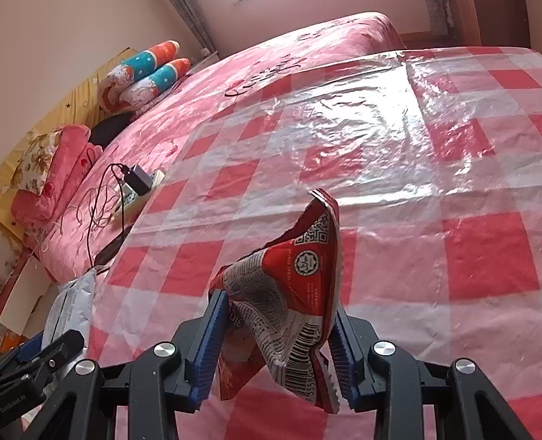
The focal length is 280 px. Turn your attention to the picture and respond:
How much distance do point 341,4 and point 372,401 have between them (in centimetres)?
269.5

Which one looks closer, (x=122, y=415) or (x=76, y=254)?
(x=122, y=415)

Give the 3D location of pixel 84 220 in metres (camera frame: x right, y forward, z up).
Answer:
(-0.703, 0.877, 0.003)

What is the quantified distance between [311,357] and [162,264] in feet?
0.713

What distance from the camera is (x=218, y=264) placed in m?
0.221

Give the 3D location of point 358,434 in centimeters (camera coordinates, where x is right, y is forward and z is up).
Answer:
(4.1, 9.7, -10.1)

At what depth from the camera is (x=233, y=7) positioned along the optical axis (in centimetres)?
217.8

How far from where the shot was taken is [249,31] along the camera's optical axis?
2.352 metres

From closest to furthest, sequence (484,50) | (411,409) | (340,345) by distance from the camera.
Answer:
1. (411,409)
2. (340,345)
3. (484,50)

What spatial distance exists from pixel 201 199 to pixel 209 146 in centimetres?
13.1

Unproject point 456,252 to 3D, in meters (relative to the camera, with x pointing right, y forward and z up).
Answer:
(0.106, 0.133, -0.018)

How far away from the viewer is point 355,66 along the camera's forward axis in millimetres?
348

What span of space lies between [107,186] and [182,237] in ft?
3.067

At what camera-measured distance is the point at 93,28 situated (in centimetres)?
169.0

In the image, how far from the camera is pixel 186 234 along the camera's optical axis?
10.74 inches

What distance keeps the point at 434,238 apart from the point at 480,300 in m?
0.049

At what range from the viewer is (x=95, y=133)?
159.6 centimetres

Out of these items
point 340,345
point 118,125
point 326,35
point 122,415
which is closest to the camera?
point 340,345

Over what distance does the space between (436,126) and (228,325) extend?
0.229m

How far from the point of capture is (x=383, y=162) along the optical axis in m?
0.208

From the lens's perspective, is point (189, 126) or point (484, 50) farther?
point (189, 126)

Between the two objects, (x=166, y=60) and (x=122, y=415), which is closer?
(x=122, y=415)

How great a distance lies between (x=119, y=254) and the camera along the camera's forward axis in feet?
1.057
